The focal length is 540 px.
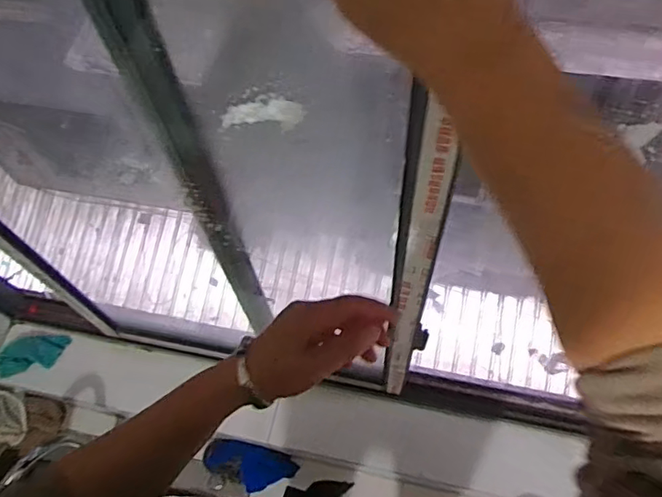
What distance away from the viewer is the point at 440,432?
134.1cm

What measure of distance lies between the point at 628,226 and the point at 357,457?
4.064 feet

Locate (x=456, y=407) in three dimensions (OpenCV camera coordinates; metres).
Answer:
(0.309, 0.389, 1.336)

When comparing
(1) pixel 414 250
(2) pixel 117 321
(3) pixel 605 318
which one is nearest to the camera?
(3) pixel 605 318

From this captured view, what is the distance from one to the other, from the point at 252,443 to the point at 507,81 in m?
1.277

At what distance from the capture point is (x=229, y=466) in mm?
1348

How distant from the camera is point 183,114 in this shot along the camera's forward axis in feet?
1.874

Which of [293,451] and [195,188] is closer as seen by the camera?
[195,188]

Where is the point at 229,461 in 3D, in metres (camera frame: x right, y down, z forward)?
(-0.255, 0.532, 1.350)

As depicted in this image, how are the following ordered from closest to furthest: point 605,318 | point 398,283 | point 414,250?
point 605,318 → point 414,250 → point 398,283

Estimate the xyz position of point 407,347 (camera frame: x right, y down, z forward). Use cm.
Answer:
(14.2, 18.3, 101.1)

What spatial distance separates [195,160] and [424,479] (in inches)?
41.02

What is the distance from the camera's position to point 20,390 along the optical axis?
138.0 centimetres

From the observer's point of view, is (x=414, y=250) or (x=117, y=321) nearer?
(x=414, y=250)

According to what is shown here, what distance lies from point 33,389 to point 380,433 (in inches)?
35.32

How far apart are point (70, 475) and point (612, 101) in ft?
1.665

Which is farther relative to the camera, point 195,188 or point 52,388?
point 52,388

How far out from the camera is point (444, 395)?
133.8 cm

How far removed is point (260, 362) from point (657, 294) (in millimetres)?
273

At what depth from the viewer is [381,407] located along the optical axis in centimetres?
135.4

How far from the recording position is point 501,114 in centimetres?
23.7

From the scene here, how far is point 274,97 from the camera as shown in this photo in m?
0.484

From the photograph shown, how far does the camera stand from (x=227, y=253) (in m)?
0.809
